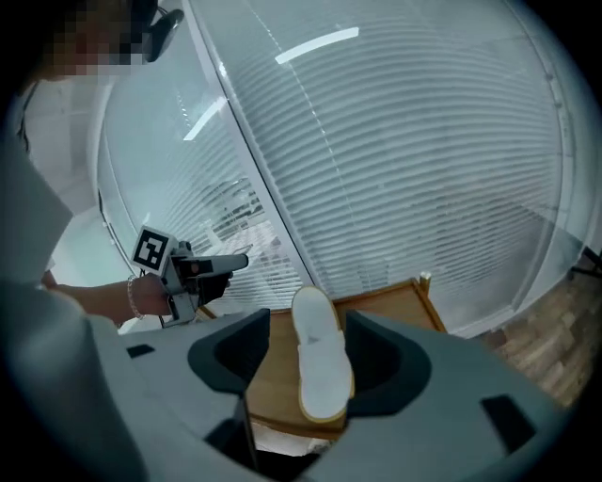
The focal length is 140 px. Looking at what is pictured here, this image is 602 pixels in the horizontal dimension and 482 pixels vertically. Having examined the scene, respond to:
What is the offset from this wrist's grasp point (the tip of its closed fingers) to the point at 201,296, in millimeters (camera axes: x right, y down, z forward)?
(-178, 49, 110)

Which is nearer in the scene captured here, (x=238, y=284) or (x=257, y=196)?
(x=257, y=196)

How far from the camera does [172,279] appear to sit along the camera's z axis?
0.522 ft

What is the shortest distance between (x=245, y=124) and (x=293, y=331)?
53.2cm

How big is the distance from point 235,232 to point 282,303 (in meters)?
0.346

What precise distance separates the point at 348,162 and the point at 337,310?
34.6 centimetres

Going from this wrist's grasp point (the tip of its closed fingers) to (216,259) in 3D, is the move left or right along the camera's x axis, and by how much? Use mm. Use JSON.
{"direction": "left", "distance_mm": 132}

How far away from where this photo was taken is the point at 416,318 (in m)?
0.217

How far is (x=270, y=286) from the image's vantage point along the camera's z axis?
20.81 inches

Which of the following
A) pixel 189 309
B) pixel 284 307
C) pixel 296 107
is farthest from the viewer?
pixel 284 307

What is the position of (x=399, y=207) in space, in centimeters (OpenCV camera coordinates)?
(22.5, -7.6, 29.2)

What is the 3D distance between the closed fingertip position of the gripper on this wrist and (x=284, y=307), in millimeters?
528

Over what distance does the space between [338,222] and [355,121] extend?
0.230 meters

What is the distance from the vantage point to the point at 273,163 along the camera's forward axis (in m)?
0.315

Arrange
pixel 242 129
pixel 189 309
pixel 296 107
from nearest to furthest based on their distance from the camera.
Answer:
1. pixel 189 309
2. pixel 296 107
3. pixel 242 129

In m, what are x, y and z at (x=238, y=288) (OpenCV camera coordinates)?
(-0.291, 0.219, 0.589)

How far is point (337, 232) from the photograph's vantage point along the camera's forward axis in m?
0.355

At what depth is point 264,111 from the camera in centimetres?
25.8

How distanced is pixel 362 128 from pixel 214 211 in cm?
47.8

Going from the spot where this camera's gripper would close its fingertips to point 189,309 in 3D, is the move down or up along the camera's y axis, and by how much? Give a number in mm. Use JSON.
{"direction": "down", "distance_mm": 57}

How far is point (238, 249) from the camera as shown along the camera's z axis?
47.6 cm

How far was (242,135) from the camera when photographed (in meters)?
0.275

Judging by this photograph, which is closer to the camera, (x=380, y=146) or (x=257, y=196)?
(x=380, y=146)

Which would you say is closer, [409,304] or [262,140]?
[409,304]

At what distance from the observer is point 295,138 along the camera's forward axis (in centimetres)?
27.8

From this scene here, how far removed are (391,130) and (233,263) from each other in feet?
1.323

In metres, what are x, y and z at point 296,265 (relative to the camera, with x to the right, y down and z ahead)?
(-0.019, 0.076, 0.408)
